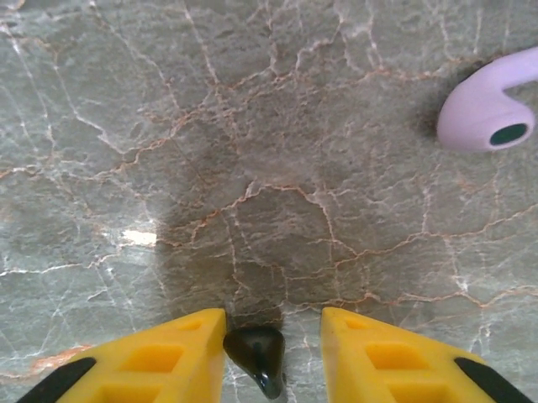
Prompt: From the viewpoint of someone looking back toward the camera, is the lilac earbud at [491, 112] left of the black earbud at [256, 348]?
Response: Yes

Prompt: Measuring distance in pixels from the image's bottom edge, which of the lilac earbud at [491, 112] or the black earbud at [256, 348] is closer?
Response: The black earbud

Prompt: Ignoring the half of the frame that the lilac earbud at [491, 112] is in, which half remains to look at, left or right?
Response: Left

